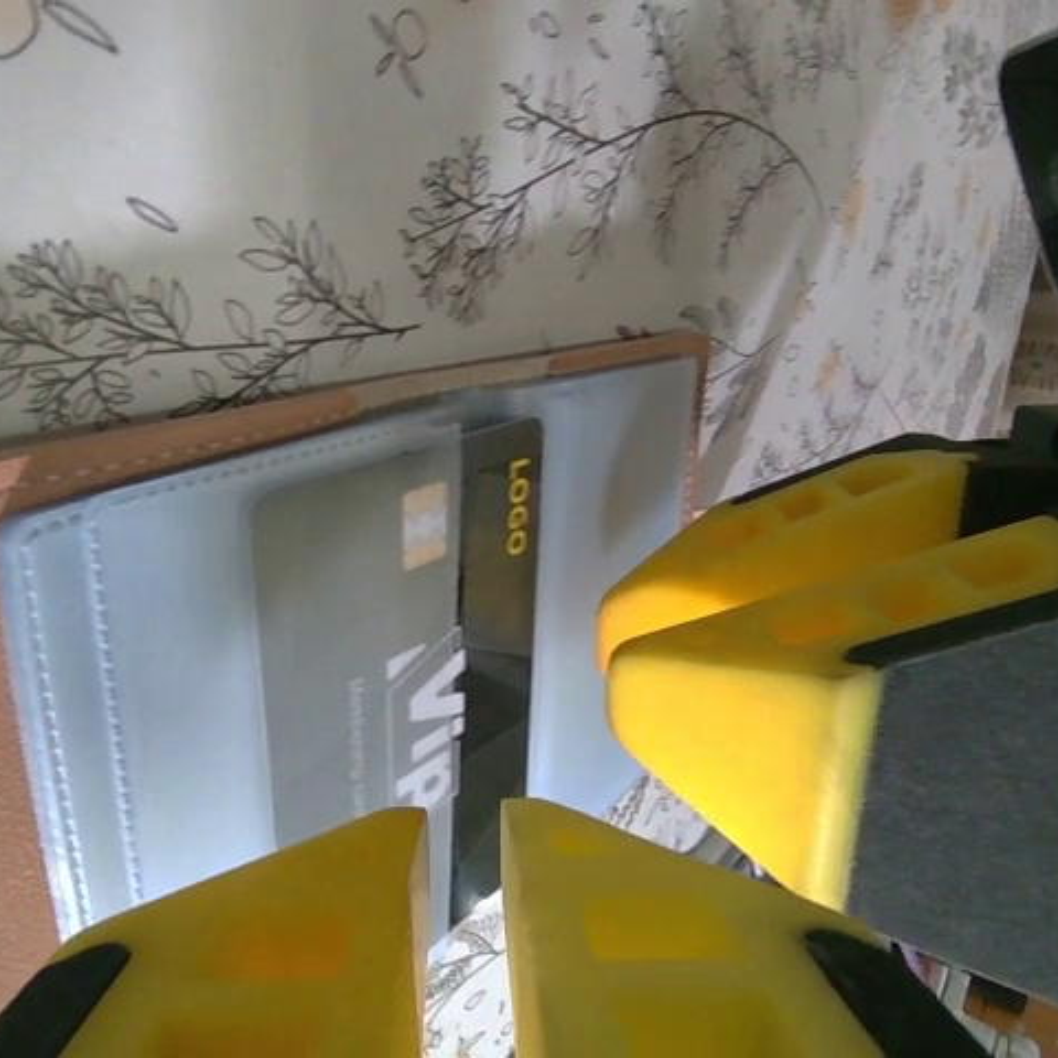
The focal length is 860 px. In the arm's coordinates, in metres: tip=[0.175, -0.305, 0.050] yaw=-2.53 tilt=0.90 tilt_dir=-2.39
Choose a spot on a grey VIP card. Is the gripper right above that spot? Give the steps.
Grey VIP card: at (351, 545)
Going straight down, the gripper lands at: (302, 758)
Gap right in the image ≈ 0.011 m
Gap up in the image ≈ 0.026 m
Image right, in the arm's axes = (cos(yaw), sin(yaw)) = (cos(-2.53), sin(-2.53)) = (-0.819, -0.574)
Image up, in the arm's axes = (-sin(yaw), cos(yaw)) = (0.574, -0.819)
Move = gap right × image right + gap up × image up = 0.011 × (-0.819, -0.574) + 0.026 × (0.574, -0.819) = (0.006, -0.028) m
Target = tip + move = (0.175, -0.305) + (0.006, -0.028) = (0.181, -0.333) m
Length of the move = √(0.006² + (-0.028)²) = 0.029 m
Lined up (within 0.02 m)? 0.029 ≥ 0.02, so no
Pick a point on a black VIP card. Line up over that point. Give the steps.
Black VIP card: at (499, 530)
Going straight down, the gripper lands at: (302, 758)
Gap right in the image ≈ 0.042 m
Gap up in the image ≈ 0.020 m
Image right, in the arm's axes = (cos(yaw), sin(yaw)) = (cos(-2.53), sin(-2.53)) = (-0.819, -0.574)
Image up, in the arm's axes = (-sin(yaw), cos(yaw)) = (0.574, -0.819)
Move = gap right × image right + gap up × image up = 0.042 × (-0.819, -0.574) + 0.020 × (0.574, -0.819) = (-0.023, -0.040) m
Target = tip + move = (0.175, -0.305) + (-0.023, -0.040) = (0.152, -0.345) m
Length of the move = √((-0.023)² + (-0.040)²) = 0.046 m
Lined up to begin with (within 0.02 m)? 0.046 ≥ 0.02, so no
